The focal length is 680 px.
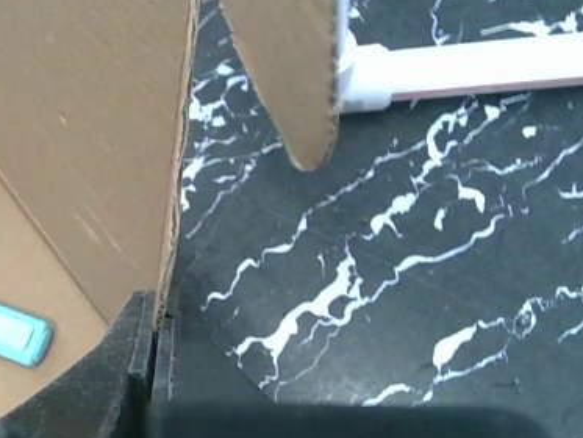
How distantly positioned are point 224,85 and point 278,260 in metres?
0.11

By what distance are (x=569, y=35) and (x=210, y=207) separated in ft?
0.66

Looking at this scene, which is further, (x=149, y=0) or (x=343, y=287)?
(x=343, y=287)

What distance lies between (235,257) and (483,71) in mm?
157

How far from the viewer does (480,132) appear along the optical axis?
0.37m

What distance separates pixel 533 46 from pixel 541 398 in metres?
0.17

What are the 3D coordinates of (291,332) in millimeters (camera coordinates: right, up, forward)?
(-1, -56, 335)

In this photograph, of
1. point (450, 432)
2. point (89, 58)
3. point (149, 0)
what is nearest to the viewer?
point (450, 432)

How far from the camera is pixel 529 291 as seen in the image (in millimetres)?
340

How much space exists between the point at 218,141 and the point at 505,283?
0.539 ft

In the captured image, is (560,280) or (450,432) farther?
(560,280)

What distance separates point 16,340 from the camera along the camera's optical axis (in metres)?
0.32

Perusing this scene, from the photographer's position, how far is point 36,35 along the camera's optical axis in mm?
181

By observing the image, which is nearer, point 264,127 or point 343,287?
point 343,287

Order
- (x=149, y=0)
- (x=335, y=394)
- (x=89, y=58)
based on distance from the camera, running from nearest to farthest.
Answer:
(x=149, y=0)
(x=89, y=58)
(x=335, y=394)

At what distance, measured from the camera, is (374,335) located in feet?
1.09

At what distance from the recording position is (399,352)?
1.084ft

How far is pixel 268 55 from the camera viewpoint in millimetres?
105

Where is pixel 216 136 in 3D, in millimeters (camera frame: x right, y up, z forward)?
(-43, 46, 376)

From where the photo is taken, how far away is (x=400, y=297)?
340mm

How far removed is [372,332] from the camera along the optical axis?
334 millimetres

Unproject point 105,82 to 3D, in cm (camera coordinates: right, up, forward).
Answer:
(-4.6, 3.3, 16.1)
